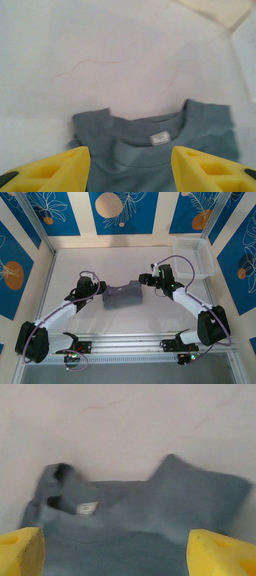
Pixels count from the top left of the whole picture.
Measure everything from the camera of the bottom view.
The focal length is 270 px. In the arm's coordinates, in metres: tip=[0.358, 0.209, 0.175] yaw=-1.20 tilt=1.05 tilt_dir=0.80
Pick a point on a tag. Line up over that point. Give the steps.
Tag: pixel (86, 508)
Going straight down, the gripper lands at: (235, 558)
Gap right in the picture: about -0.129 m
Gap up in the picture: about 0.050 m
Picture right, in the arm's axes = (cos(yaw), sin(yaw)) = (cos(-1.20), sin(-1.20)) = (0.362, -0.932)
Picture up, in the arm's axes = (-sin(yaw), cos(yaw)) = (0.932, 0.362)
Move = gap right * picture right + gap up * picture up = -0.129 * (0.362, -0.932) + 0.050 * (0.932, 0.362) = (0.000, 0.138) m
New position = tip + move = (0.358, 0.209) + (0.000, 0.138) = (0.358, 0.347) m
Distance to move = sqrt(0.000^2 + 0.138^2) = 0.138 m
Already lined up (within 0.02 m)? 0.138 >= 0.02, so no
